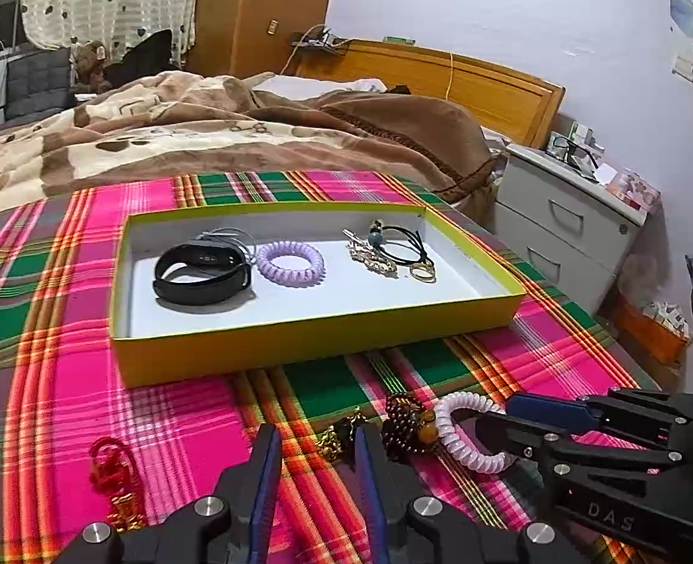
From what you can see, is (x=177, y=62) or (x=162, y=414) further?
(x=177, y=62)

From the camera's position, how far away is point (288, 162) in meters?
0.72

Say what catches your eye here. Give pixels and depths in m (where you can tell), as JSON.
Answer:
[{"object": "purple spiral tie", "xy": [291, 272]}, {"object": "yellow tray", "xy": [314, 347], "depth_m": 0.202}, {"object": "brown blanket", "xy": [204, 136], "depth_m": 0.806}, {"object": "white spiral hair tie", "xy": [482, 458]}, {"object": "black band", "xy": [204, 277]}, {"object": "brown bead bracelet", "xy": [406, 423]}]

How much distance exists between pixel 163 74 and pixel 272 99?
461mm

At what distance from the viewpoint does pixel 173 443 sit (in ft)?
0.48

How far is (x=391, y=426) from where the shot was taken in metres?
0.16

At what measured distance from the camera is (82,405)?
14.7 centimetres

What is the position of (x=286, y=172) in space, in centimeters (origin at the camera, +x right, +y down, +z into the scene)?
(-7.9, -15.0, 49.0)

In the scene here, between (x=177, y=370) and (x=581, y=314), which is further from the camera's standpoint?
(x=581, y=314)

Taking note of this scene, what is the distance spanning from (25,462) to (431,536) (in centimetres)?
17.6

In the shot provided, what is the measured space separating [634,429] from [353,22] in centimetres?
216.8

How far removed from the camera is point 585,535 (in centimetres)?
13.4

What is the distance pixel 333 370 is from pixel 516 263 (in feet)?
0.94

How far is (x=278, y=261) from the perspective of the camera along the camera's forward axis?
28.7cm

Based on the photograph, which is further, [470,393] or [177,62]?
[177,62]

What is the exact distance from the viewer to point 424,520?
0.07 m

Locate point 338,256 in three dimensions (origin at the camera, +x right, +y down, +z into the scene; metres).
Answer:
(-0.006, -0.021, 0.310)

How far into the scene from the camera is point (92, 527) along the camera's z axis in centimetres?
5.3
